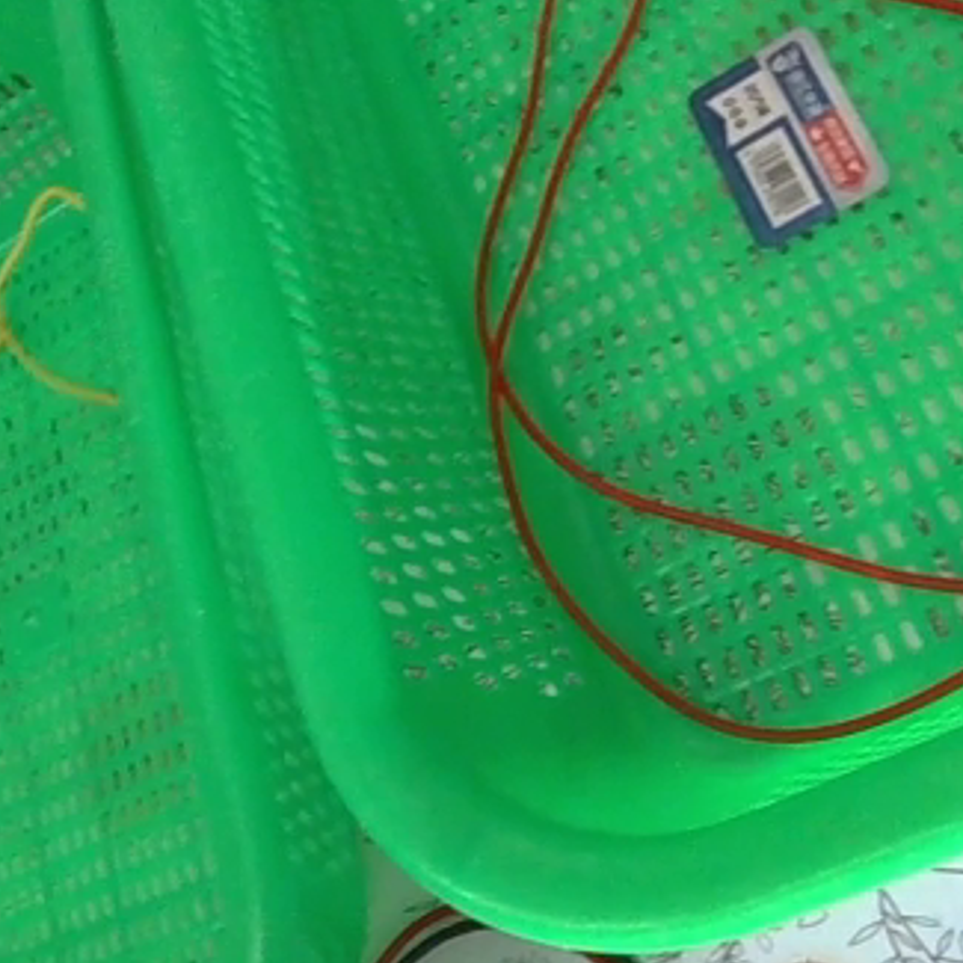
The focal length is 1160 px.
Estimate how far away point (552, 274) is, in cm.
32.2
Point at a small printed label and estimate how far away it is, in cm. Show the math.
Location: (783, 128)
Endpoints: (725, 172), (850, 105)
Apparent size = √((850 − 725)² + (172 − 105)²) = 142 px
Actual size ≈ 3.4 cm
Depth = focal length × actual size ÷ apparent size = 1160 × 3.4 ÷ 142 = 27.8 cm
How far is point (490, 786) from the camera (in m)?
0.213
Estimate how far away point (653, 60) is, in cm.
32.0
